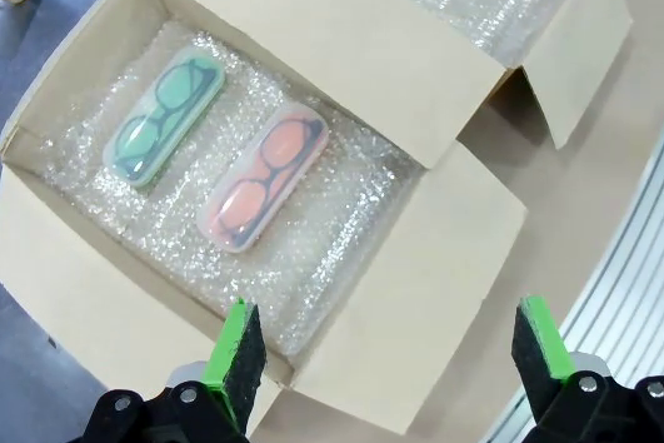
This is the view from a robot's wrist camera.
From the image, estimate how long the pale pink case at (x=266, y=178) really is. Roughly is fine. My estimate is 17 cm.
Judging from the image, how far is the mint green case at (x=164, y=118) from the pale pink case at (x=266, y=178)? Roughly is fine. The distance is about 12 cm.
